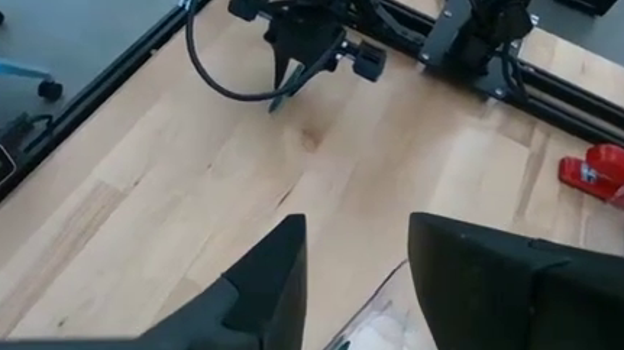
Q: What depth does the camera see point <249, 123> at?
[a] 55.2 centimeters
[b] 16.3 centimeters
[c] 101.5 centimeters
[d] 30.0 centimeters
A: a
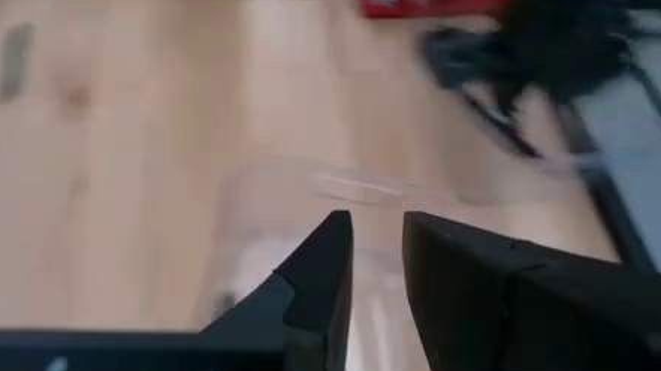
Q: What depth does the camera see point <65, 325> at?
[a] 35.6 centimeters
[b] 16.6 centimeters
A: a
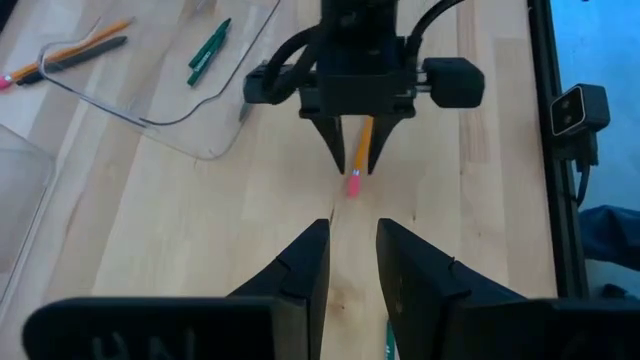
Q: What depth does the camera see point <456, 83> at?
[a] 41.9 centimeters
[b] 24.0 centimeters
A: b
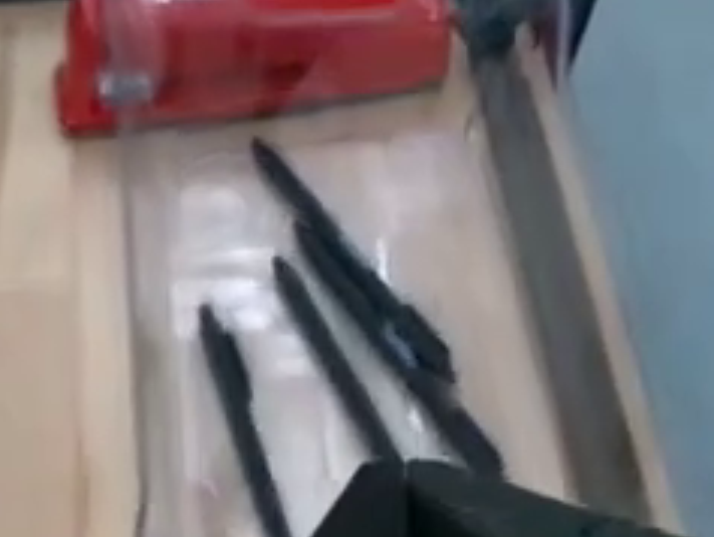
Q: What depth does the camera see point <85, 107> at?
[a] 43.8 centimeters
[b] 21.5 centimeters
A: a
